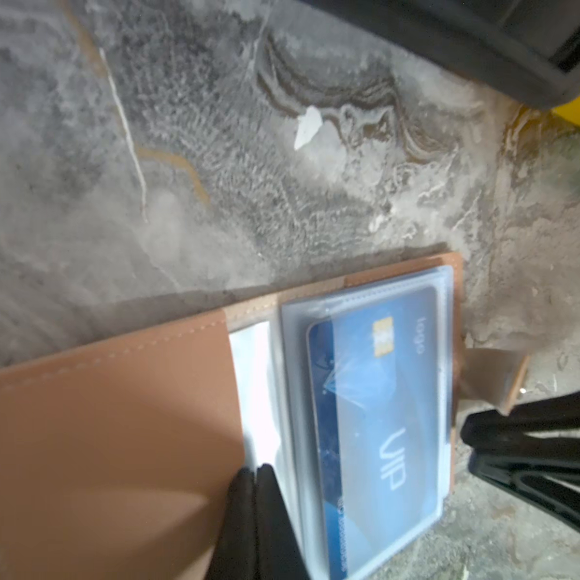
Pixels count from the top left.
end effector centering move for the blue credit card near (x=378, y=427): right: 4 centimeters and up: 0 centimeters
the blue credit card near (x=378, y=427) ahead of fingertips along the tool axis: 2 centimeters
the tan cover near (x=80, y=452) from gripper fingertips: 5 centimeters
